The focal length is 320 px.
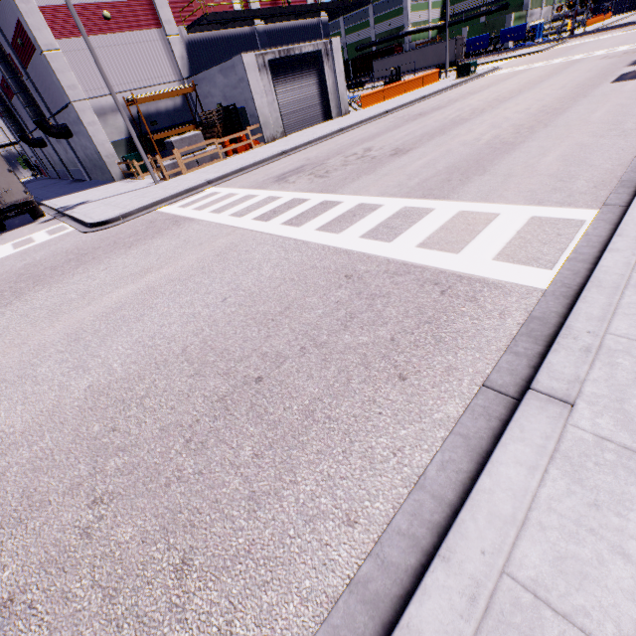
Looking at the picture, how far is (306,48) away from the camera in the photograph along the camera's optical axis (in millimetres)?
21859

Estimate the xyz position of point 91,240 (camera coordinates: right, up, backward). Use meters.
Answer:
(-8.45, 2.88, -11.89)

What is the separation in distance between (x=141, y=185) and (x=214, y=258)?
49.5 feet

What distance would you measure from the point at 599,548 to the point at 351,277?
4.47m

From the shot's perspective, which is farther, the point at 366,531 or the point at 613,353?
the point at 613,353

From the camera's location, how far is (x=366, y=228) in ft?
24.1

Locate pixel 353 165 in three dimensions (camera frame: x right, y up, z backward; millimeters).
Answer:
(1395, 6034, -12578)

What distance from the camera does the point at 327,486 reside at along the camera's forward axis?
2875mm

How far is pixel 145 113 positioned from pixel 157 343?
25492 mm

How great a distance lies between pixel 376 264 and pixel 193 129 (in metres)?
27.0

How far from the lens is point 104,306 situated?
699cm

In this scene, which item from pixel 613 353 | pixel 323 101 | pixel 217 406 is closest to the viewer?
pixel 613 353

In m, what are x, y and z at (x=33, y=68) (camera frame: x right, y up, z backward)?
(-19.96, 17.52, -22.30)

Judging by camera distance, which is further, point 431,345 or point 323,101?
point 323,101

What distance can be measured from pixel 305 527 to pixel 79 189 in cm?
3061

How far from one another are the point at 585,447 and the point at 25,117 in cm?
5057

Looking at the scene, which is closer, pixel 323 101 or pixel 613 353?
pixel 613 353

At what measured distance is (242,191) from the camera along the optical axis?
13.1m

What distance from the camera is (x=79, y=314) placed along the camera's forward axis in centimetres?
693

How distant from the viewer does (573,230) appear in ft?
17.7

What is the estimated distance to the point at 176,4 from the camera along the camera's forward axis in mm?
22562

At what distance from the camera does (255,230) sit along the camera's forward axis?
890 cm

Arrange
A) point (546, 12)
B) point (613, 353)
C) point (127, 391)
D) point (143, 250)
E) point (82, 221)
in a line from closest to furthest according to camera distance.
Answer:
point (613, 353), point (127, 391), point (143, 250), point (82, 221), point (546, 12)
